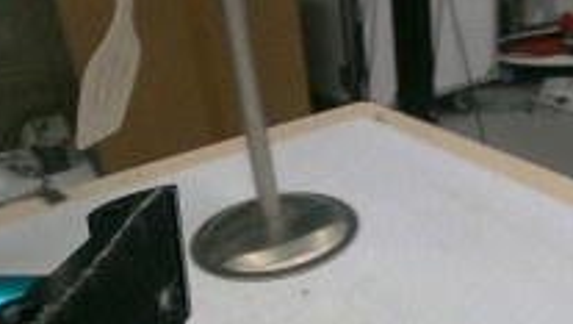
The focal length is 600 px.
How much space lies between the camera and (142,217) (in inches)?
3.47

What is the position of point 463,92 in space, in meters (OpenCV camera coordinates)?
(0.876, -0.342, 2.903)

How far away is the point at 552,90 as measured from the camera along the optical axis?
2.896 meters

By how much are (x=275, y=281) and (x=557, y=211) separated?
0.810 ft

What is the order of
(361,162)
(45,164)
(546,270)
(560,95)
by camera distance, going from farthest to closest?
1. (560,95)
2. (45,164)
3. (361,162)
4. (546,270)

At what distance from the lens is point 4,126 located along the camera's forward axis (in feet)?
9.456

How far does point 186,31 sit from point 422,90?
871 millimetres

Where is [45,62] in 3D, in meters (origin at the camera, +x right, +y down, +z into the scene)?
(-1.077, -0.449, 2.918)

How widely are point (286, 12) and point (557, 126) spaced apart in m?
1.370

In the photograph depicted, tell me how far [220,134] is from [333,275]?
175.1 centimetres

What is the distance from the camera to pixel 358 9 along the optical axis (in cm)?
200.7

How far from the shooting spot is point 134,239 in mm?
85

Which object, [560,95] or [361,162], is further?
[560,95]

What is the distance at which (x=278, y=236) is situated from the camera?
517 millimetres

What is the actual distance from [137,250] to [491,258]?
40.5 cm

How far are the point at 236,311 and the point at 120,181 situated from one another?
1.069 feet

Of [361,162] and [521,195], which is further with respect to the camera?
[361,162]

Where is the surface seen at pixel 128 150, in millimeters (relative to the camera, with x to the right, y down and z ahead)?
(-516, -34, 2098)

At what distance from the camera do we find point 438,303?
406mm

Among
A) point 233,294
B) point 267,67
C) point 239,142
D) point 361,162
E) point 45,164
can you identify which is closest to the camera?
point 233,294

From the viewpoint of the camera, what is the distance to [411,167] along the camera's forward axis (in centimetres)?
62.0

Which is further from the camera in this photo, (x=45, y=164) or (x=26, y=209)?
(x=45, y=164)

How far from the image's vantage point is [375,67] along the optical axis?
2.136m
